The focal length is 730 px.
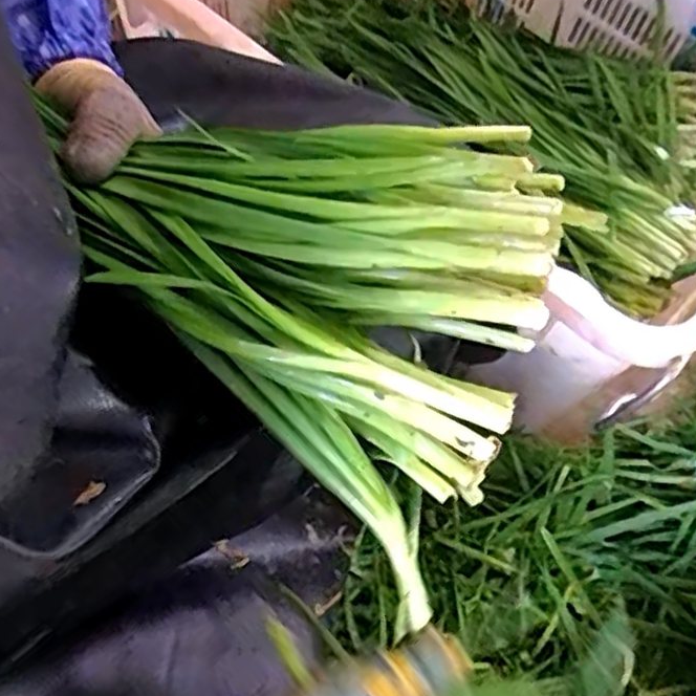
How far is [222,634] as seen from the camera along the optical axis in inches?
16.67

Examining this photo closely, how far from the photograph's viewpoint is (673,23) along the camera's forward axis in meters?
0.77

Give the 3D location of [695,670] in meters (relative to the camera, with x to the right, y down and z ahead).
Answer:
(0.315, 0.292, 0.652)

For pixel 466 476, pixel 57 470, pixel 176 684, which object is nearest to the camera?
pixel 466 476

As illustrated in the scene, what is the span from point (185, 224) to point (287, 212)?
0.155ft

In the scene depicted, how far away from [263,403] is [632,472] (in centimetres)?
54.0

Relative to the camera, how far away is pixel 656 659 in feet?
2.18

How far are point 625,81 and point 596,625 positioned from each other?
0.55m

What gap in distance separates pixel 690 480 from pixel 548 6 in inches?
22.04

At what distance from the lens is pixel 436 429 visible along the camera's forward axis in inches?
11.32

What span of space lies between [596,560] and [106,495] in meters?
0.53

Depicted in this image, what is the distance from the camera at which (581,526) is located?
734 mm

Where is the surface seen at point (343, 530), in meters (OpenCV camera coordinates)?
(-0.004, 0.142, 0.562)

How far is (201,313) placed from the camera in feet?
1.01

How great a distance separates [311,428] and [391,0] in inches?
29.63

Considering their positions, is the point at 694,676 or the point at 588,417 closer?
the point at 694,676

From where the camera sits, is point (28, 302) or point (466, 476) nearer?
point (28, 302)

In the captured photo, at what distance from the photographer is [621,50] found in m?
0.83

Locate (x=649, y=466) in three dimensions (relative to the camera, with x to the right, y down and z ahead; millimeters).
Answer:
(311, 123, 746)

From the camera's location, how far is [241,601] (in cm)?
44.8

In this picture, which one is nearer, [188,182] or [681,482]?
[188,182]

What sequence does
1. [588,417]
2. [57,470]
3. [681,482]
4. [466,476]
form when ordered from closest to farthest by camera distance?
[466,476] < [57,470] < [681,482] < [588,417]

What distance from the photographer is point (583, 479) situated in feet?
2.43
